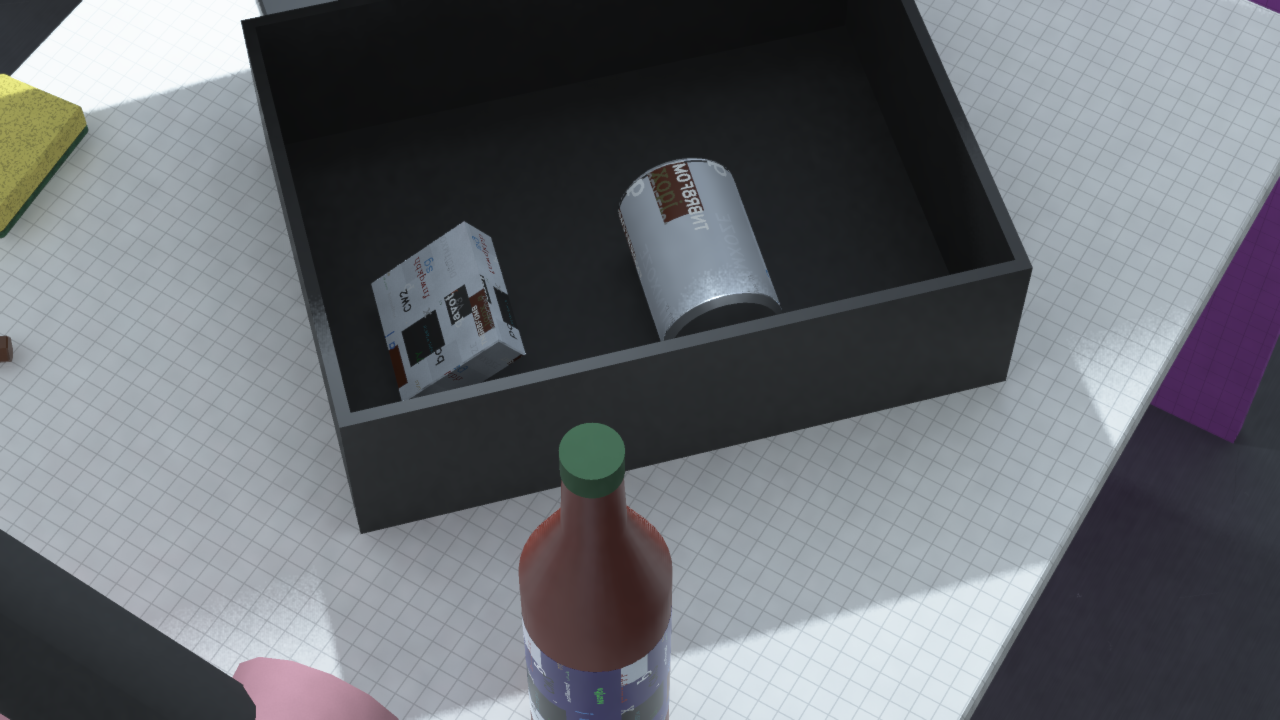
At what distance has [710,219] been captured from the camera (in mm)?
1434

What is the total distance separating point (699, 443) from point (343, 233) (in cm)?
27.4

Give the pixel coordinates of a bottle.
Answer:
[596,594]

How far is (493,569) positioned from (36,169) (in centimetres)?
40.5

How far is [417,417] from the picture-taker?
1323 millimetres

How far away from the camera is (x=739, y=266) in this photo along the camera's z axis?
55.86 inches

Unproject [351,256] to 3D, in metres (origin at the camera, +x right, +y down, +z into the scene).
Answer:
(-0.181, -0.065, 1.515)

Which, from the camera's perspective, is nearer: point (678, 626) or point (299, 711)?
point (299, 711)

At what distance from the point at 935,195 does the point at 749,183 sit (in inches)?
4.85

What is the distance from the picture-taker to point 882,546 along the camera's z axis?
1.41 meters

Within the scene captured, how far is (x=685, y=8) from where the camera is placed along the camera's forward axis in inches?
61.37

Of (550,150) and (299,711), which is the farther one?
(550,150)

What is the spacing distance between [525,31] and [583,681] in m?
0.49

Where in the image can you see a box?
(447,315)

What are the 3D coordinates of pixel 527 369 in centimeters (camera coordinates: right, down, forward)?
(-6.8, 0.6, 147.0)

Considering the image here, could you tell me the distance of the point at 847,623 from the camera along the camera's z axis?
1.38 metres

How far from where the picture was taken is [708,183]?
1.45m

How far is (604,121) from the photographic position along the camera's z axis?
1.57 metres
